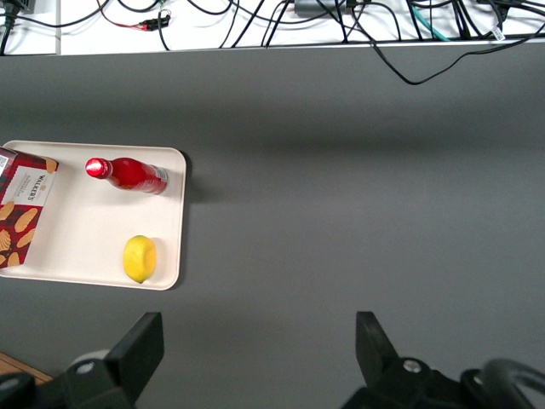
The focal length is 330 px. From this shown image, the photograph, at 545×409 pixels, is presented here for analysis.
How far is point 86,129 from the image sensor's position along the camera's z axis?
63.8 cm

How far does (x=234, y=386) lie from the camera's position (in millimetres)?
600

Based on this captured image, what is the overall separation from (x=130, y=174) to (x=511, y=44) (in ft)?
2.284

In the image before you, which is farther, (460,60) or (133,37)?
(133,37)

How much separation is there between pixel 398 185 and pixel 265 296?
1.037 ft

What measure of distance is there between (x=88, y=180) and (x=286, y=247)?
1.330 ft

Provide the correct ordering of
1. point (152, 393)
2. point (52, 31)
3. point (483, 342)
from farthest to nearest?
point (52, 31) > point (152, 393) > point (483, 342)

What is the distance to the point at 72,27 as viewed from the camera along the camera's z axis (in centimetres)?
64.9

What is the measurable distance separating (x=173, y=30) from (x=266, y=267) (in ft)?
1.608

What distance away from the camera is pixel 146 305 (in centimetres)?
61.7

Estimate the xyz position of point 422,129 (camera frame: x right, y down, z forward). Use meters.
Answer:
(0.266, -0.138, 0.594)

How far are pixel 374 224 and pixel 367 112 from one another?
0.678 feet

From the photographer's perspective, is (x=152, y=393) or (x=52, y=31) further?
(x=52, y=31)

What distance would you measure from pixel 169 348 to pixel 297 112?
50.3 centimetres

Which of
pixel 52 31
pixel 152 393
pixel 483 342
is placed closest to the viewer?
pixel 483 342

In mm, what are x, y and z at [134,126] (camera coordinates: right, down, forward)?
(-275, -151, 631)

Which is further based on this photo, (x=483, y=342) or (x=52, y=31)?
(x=52, y=31)

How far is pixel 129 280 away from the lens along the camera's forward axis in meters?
0.620

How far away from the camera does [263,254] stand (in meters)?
0.605

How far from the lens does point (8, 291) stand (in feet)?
2.089

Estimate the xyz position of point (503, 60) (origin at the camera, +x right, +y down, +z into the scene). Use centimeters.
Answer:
(41.2, -26.3, 58.9)

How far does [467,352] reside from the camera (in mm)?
574

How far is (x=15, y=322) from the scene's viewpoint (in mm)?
633
